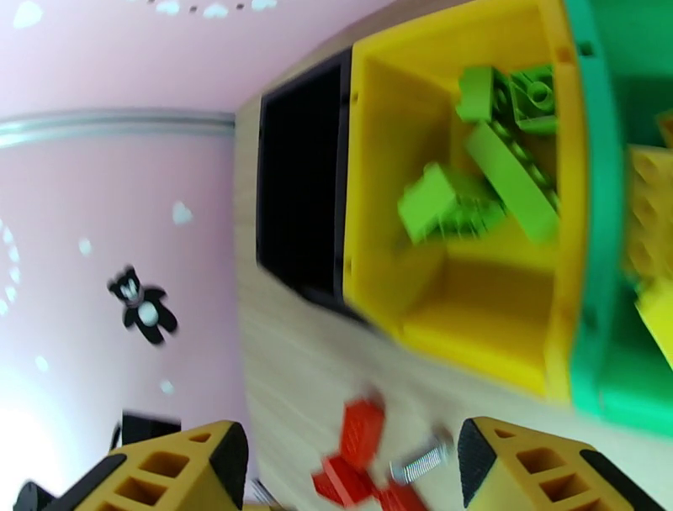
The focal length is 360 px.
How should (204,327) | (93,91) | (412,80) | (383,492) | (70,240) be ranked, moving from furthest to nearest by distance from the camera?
(204,327), (70,240), (93,91), (383,492), (412,80)

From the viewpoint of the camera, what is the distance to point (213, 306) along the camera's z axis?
0.591 meters

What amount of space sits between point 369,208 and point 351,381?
0.202 meters

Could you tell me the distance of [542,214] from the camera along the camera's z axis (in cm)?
14.2

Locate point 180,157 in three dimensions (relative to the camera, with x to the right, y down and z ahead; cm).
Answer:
(-28.3, -18.0, 52.8)

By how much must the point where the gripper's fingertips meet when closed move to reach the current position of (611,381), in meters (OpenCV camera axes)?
(0.109, 0.001, 0.021)

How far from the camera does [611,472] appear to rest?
48 mm

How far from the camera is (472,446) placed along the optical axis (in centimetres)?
8.0

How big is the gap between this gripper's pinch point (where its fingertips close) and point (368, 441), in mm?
224

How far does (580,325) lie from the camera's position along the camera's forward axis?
9.2 cm

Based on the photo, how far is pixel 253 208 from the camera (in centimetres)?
47.7

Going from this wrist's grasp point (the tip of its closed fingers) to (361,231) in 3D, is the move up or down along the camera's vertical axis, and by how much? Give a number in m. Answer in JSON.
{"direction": "up", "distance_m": 0.066}

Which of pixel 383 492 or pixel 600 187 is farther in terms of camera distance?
pixel 383 492

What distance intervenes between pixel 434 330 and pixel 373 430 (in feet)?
0.489

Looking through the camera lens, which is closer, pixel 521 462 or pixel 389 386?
pixel 521 462

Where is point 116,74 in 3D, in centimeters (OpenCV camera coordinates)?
(-29.1, -23.9, 31.5)

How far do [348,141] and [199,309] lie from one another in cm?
49.5

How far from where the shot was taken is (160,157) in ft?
1.662

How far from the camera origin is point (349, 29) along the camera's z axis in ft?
0.948

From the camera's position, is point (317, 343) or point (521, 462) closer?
point (521, 462)

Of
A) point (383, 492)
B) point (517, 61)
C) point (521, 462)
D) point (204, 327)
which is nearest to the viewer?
point (521, 462)

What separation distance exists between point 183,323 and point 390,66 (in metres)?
0.539

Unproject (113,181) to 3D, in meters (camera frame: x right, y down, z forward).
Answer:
(-0.381, -0.134, 0.463)

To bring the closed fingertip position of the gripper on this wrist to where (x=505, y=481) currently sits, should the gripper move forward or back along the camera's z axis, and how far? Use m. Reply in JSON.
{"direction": "back", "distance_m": 0.031}

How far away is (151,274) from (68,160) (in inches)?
9.87

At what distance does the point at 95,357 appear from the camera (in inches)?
18.24

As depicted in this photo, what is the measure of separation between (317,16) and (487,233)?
0.250 meters
